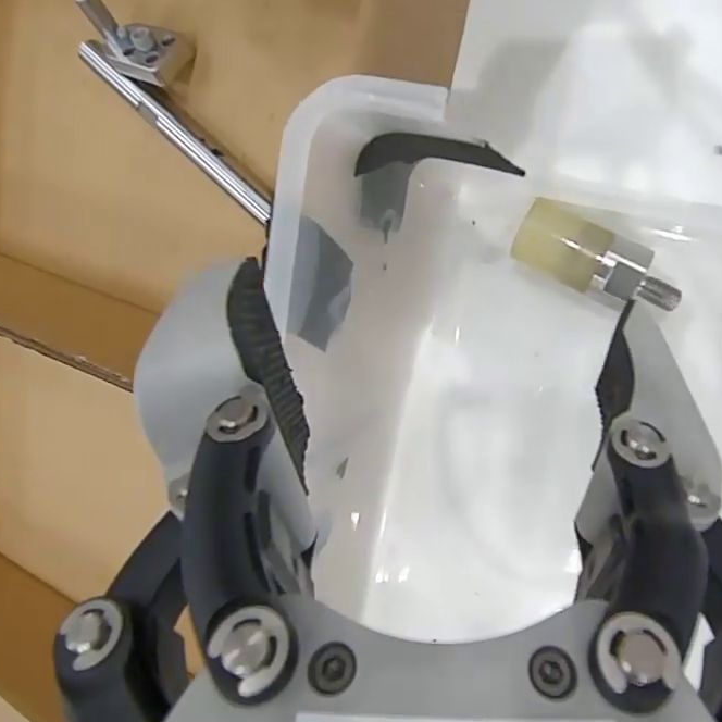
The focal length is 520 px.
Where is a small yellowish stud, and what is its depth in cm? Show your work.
Pixel: (589, 257)
Endpoints: (520, 222), (679, 301)
Size in pixels = √((679 − 520)² + (301 − 222)²) = 178 px
True size ≈ 6.2 cm
Distance = focal length × true size / size in pixels = 520 × 6.2 / 178 = 18.1 cm
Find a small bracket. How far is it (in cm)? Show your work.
Pixel: (147, 48)
Endpoints: (87, 20), (186, 71)
Size in pixels = √((186 − 87)² + (71 − 20)²) = 111 px
True size ≈ 5.1 cm
Distance = focal length × true size / size in pixels = 520 × 5.1 / 111 = 23.9 cm
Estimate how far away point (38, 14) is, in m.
0.28
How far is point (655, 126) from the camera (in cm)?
18.8
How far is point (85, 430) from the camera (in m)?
0.31
